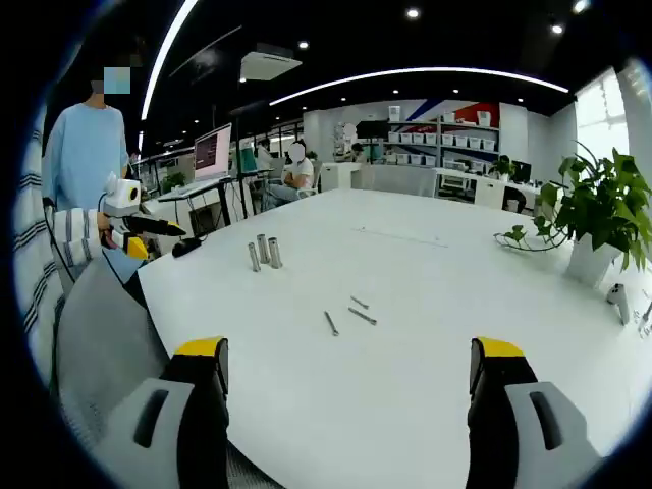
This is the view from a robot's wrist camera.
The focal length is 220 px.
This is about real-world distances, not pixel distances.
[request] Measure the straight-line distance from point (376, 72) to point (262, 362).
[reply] Roughly 4.8 meters
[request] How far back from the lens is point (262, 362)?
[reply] Roughly 0.2 meters
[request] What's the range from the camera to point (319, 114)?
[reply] Roughly 5.5 meters
